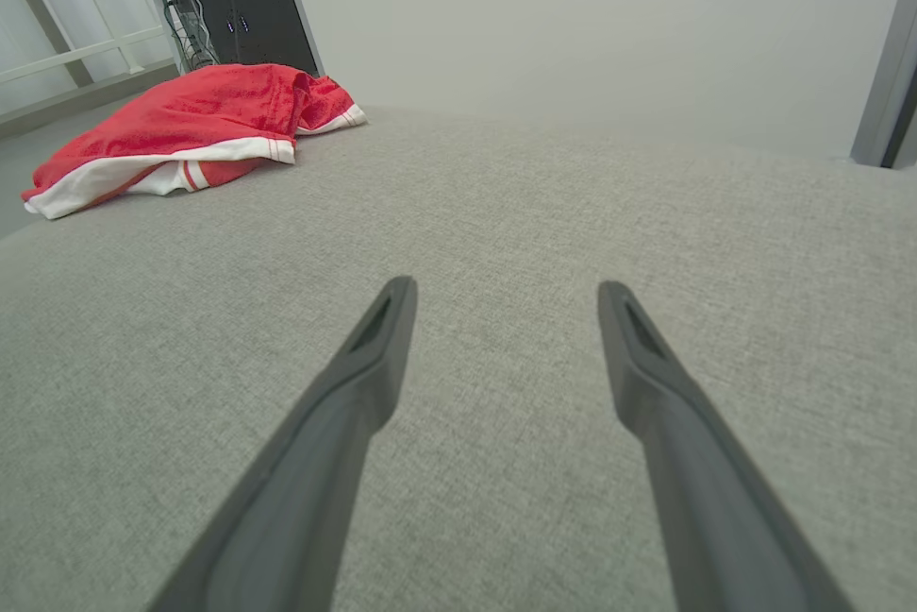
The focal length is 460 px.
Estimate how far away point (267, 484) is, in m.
0.060
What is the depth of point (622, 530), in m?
0.122
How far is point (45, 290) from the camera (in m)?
0.265
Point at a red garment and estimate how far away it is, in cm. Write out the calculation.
Pixel: (217, 122)
Edge pixels: (33, 179), (340, 87)
Apparent size = sqrt((340 - 33)^2 + (179 - 87)^2) = 320 px
Actual size ≈ 26.1 cm
Depth = focal length * actual size / apparent size = 460 * 26.1 / 320 = 37.5 cm
